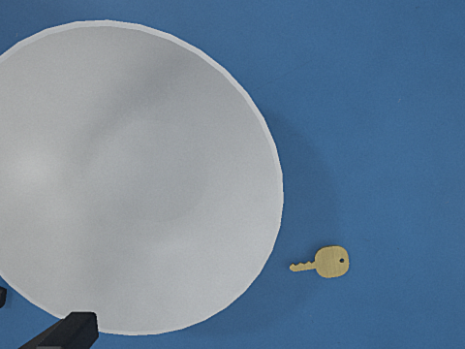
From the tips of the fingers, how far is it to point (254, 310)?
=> I'd put it at 21.8cm.
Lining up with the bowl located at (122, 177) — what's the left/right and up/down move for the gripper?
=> You'd go 12.5cm left and 0.3cm up.
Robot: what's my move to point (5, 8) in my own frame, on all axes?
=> Travel 19.5cm left, 12.4cm up and 17.3cm forward.
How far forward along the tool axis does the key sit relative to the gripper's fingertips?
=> Roughly 17.9cm.
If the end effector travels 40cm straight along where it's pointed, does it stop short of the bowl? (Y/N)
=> N.
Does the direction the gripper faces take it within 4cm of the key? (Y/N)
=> N.
